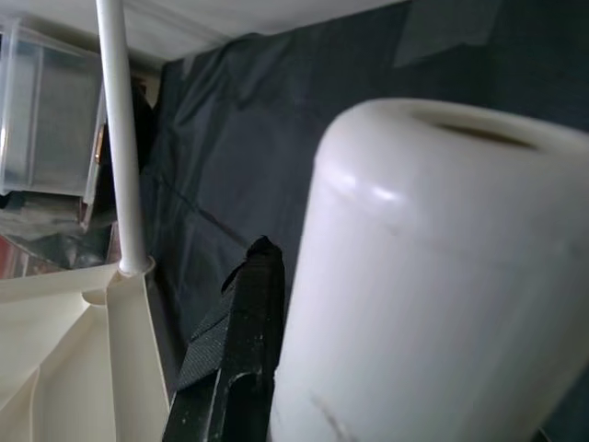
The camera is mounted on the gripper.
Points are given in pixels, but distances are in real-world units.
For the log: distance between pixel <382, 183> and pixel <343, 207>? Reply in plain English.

Close to 6 mm.

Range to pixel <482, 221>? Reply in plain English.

42 mm from the camera.

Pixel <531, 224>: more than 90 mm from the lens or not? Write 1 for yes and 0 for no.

0

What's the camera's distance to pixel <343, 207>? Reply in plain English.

Roughly 47 mm.

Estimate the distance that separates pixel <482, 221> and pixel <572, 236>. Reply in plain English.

I get 9 mm.

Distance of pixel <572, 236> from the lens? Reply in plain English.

41 mm from the camera.

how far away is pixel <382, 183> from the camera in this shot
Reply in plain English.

43 mm or so.

